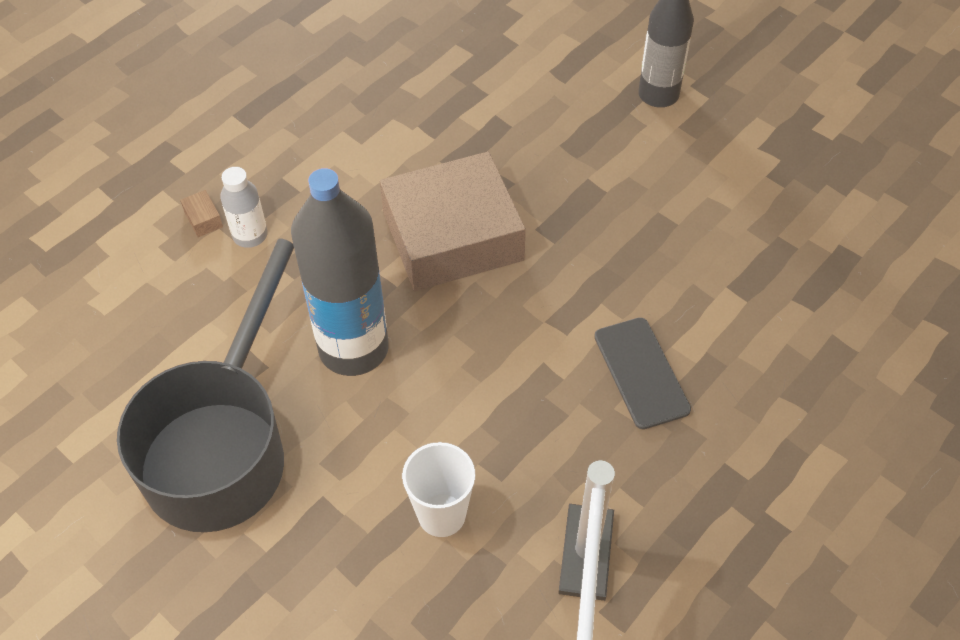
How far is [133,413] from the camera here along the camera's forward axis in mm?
1271

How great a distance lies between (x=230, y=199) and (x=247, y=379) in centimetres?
26.5

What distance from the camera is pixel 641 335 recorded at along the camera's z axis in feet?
4.619

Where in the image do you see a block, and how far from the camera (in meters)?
(201, 213), 1.500 meters

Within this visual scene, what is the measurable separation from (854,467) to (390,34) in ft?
3.040

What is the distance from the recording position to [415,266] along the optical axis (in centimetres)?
141.5

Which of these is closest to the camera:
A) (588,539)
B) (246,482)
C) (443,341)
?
(588,539)

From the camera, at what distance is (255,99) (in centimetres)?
165.2

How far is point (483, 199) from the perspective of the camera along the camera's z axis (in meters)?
1.456

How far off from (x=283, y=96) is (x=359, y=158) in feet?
0.554

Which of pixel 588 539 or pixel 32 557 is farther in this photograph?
pixel 32 557

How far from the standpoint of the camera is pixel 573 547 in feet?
4.084

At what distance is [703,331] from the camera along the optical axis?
1421 millimetres

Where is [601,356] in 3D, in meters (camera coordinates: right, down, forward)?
(0.150, 0.045, 1.401)

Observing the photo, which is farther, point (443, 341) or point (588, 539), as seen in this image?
point (443, 341)

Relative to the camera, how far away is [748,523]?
4.185 ft

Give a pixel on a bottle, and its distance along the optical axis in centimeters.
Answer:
(340, 277), 122.1 centimeters

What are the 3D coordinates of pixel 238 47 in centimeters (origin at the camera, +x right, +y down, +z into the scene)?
(-36.4, -41.0, 171.3)

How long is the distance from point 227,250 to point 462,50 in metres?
0.485
